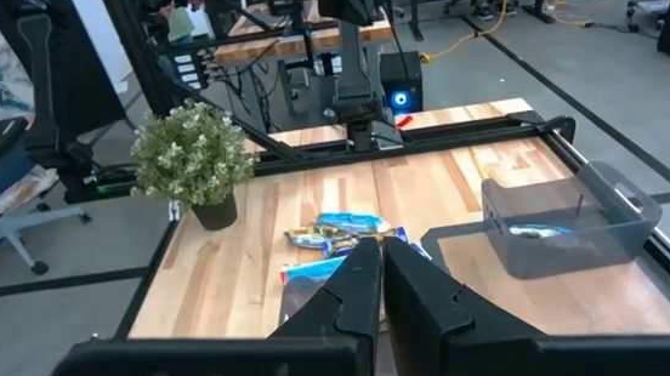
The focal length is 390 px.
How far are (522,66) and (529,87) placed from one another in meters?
0.447

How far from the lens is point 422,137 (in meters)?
0.833

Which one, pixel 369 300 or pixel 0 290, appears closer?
pixel 369 300

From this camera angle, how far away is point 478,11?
14.807ft

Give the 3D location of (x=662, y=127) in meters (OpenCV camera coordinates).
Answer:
(1.887, -0.346, 2.190)

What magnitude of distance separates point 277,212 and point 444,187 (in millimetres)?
306

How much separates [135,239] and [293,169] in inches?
62.41

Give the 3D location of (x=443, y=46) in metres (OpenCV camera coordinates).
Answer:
(1.074, -1.393, 3.859)

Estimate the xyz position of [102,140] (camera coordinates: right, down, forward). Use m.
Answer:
(-1.846, -0.380, 3.197)

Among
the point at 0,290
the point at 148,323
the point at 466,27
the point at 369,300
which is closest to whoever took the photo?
the point at 369,300

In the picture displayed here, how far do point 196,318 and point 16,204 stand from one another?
7.712 feet

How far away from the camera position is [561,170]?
2.276 feet

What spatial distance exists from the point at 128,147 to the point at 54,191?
0.580 m

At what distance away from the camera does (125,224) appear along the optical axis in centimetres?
218.9

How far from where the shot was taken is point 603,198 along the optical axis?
0.567 metres

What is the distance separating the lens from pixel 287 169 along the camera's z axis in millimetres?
825

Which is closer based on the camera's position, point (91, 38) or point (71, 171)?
point (71, 171)

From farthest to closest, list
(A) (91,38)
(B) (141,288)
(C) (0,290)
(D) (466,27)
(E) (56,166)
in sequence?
(D) (466,27), (A) (91,38), (C) (0,290), (E) (56,166), (B) (141,288)

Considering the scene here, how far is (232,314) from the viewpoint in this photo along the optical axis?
549 millimetres

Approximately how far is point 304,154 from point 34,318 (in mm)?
1646

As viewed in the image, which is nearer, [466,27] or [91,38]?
[91,38]

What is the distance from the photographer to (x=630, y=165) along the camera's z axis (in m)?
1.960

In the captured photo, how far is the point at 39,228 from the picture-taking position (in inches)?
89.97
